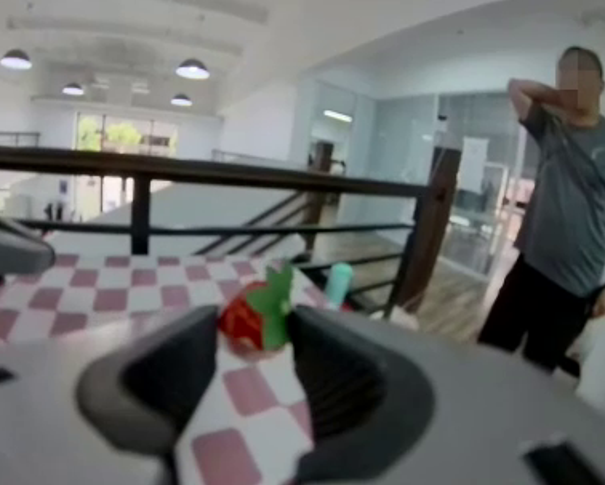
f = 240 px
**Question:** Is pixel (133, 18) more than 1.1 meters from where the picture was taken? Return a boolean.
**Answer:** true

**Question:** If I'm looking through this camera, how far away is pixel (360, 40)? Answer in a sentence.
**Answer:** Pixel (360, 40) appears at a camera distance of 1.67 meters.

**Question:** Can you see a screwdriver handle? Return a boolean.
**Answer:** false

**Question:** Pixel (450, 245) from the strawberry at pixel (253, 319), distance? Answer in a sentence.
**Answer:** The distance from pixel (450, 245) to the strawberry at pixel (253, 319) is 3.72 meters.

